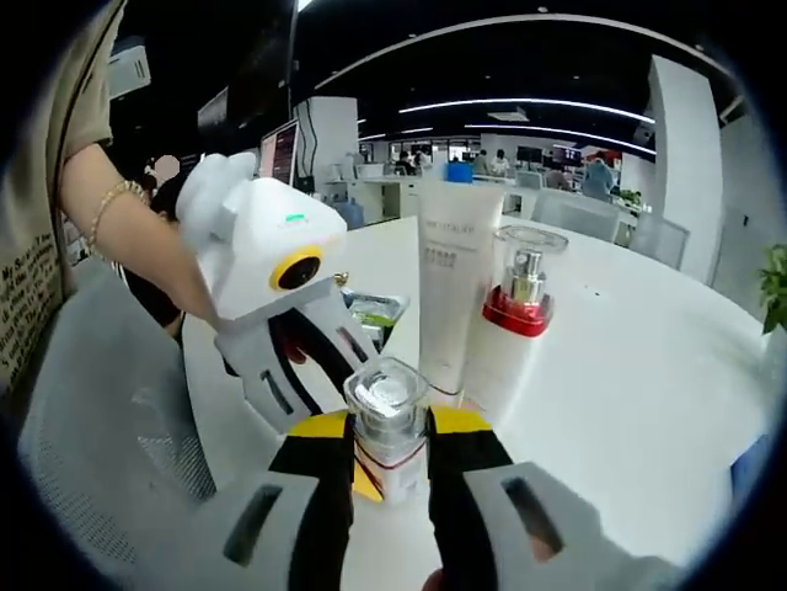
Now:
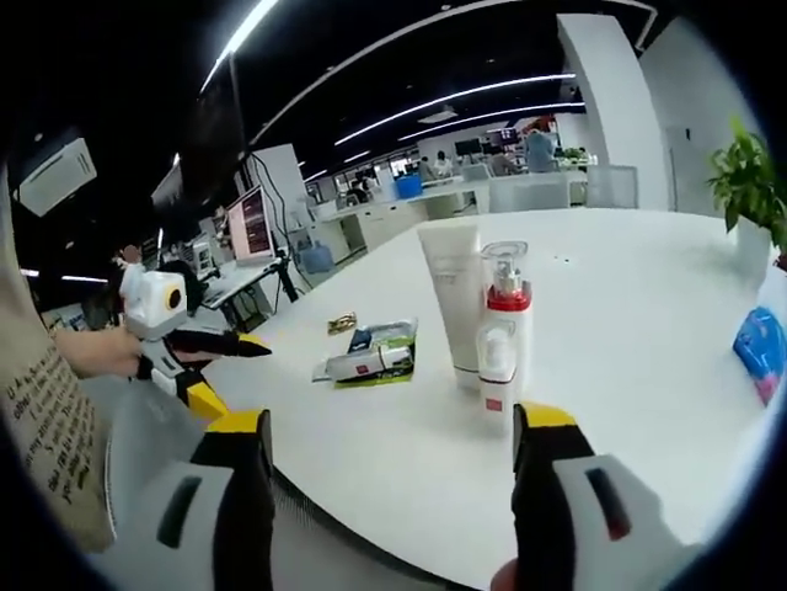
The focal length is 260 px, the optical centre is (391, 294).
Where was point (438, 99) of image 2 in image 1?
[513, 98]
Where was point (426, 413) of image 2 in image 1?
hidden
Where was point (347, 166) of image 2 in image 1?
[406, 137]
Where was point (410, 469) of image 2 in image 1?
hidden
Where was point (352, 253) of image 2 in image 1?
[385, 219]
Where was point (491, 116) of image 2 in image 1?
[561, 132]
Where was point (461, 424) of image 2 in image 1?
hidden
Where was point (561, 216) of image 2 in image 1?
[603, 248]
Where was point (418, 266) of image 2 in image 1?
hidden
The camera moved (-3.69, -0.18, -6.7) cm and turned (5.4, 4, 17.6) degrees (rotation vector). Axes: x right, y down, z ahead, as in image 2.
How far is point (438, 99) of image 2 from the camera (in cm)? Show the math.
Match in image 1: (513, 98)
Lens distortion: too large to triangulate
Depth ≈ 375.6 cm
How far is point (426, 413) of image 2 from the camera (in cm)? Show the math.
Match in image 1: hidden, so can't triangulate
Depth ≈ 26.9 cm
